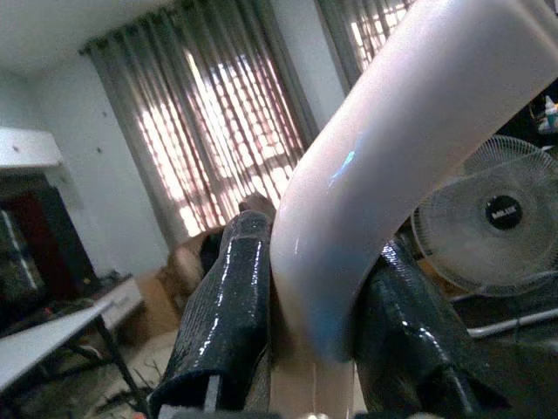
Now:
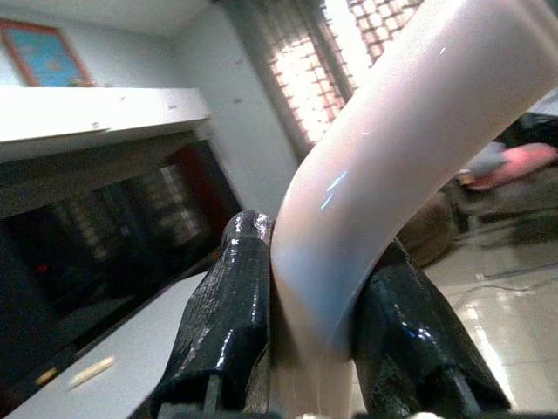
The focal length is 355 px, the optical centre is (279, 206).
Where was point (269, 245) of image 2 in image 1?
on the gripper
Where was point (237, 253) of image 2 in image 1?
on the gripper
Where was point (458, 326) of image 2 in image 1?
on the gripper
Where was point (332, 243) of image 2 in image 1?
moved
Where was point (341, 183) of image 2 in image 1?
moved
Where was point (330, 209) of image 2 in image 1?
moved
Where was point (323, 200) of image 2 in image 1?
moved
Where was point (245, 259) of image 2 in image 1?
on the gripper
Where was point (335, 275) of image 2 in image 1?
moved
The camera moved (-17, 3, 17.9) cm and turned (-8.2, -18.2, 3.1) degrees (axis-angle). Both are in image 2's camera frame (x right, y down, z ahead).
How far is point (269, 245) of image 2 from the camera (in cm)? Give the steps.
Match in image 1: it moves with the camera, so can't triangulate
Depth ≈ 7.4 cm
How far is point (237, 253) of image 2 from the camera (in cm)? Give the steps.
Match in image 1: it moves with the camera, so can't triangulate
Depth ≈ 6.9 cm
